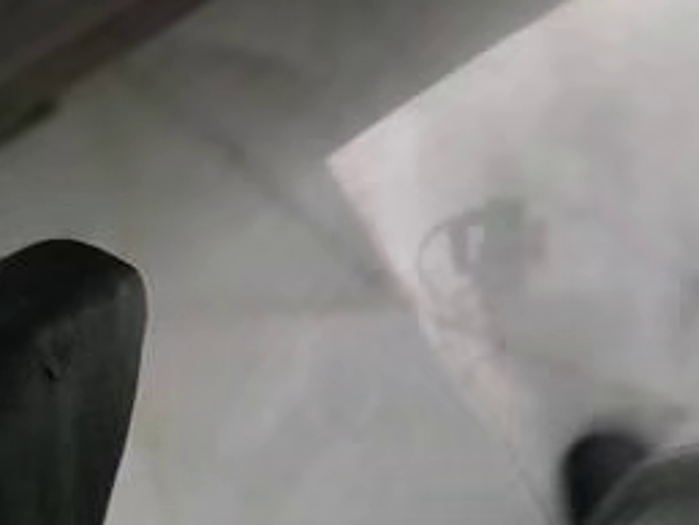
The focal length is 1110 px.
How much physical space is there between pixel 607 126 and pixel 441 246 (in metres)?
0.12

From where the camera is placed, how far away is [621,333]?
0.63 meters

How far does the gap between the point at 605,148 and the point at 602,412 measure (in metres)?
0.15

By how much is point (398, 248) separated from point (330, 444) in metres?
0.12

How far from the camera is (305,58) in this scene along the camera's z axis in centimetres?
65.4

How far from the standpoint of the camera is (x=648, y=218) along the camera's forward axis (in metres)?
0.63

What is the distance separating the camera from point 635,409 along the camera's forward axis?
2.072 ft

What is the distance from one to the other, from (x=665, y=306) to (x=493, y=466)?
135 mm

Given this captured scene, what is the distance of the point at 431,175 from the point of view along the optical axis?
645 millimetres

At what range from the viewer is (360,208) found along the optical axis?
2.136ft

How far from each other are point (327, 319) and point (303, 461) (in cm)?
8.4

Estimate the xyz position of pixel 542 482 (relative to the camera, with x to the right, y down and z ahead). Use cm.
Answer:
(11.2, 12.7, 63.9)

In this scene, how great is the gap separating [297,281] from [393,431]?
103 mm

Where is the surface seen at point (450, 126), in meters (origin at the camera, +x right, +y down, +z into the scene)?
(0.060, -0.079, 0.644)

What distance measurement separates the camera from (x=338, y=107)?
652 millimetres

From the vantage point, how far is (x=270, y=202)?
658 mm

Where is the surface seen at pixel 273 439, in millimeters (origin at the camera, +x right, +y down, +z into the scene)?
(-43, 104, 660)

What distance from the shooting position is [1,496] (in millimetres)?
72
